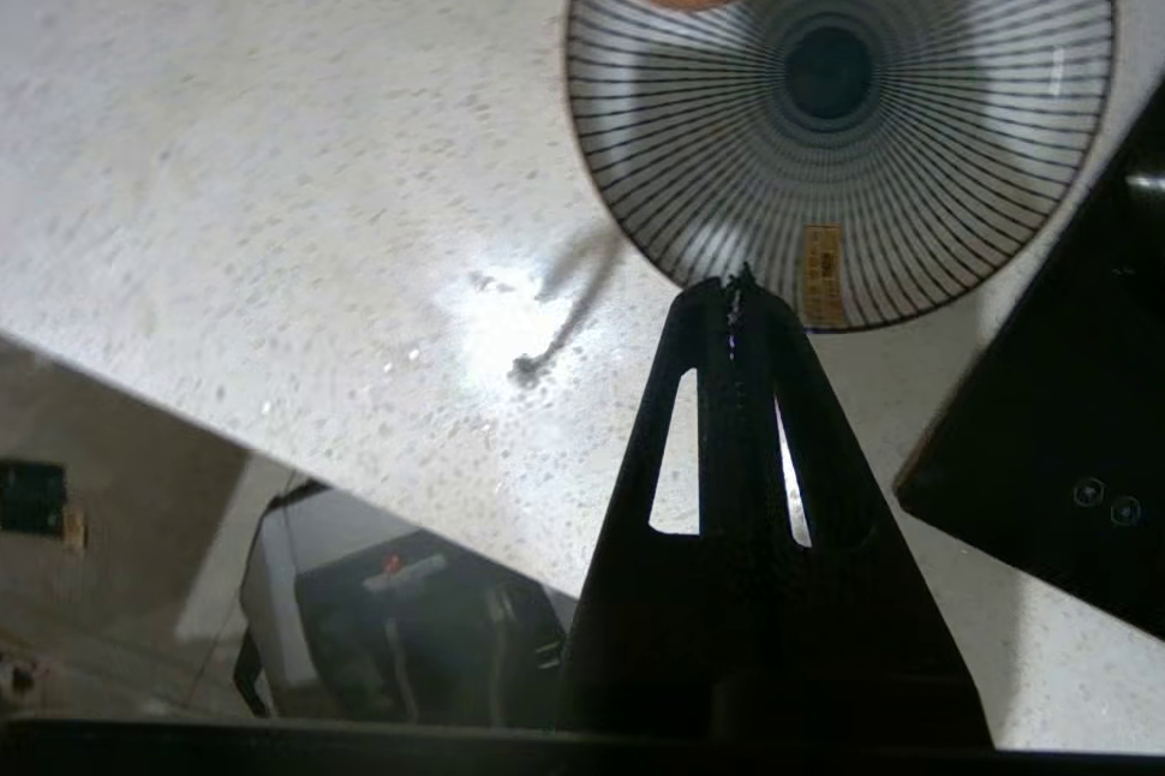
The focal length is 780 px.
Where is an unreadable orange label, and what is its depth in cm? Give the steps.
Pixel: (822, 261)
Endpoints: (819, 225), (823, 328)
Span in pixels = √((823 − 819)² + (328 − 225)²) = 103 px
Real span ≈ 3.7 cm
Depth = focal length × real span / span in pixels = 780 × 3.7 / 103 = 28.0 cm
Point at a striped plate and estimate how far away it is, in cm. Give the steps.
Pixel: (722, 165)
Endpoints: (571, 121), (1101, 121)
Span in pixels = 1101 − 571 = 530 px
Real span ≈ 17.8 cm
Depth = focal length × real span / span in pixels = 780 × 17.8 / 530 = 26.2 cm
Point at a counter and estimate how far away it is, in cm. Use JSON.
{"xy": [183, 91], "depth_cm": 27.9}
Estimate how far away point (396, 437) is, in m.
0.31
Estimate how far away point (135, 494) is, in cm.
116.3
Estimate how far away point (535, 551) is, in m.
0.32
